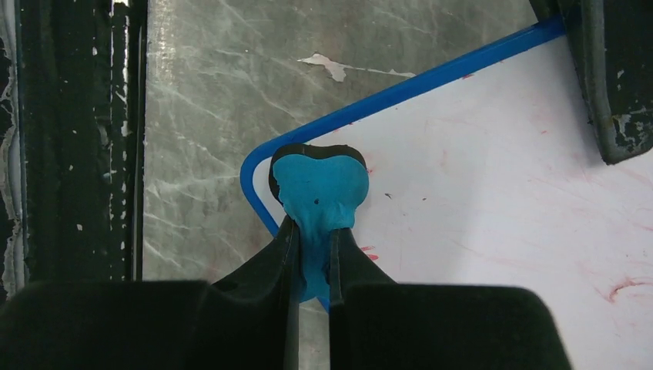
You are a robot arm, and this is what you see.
* **camera proximity point (525, 74) vs point (24, 82):** Point (525, 74)
* **point (525, 74) ↔ point (24, 82) distance:** 27.6 cm
* **range point (607, 153) to point (502, 164):** 3.2 cm
* **farther target (point (322, 320), point (161, 133)):** Point (322, 320)
* **closest to lens, point (477, 15) or point (502, 164):** Point (502, 164)
* **point (607, 153) camera range:** 11.0 cm
* **Distance (point (322, 320), point (477, 15)):** 27.0 cm
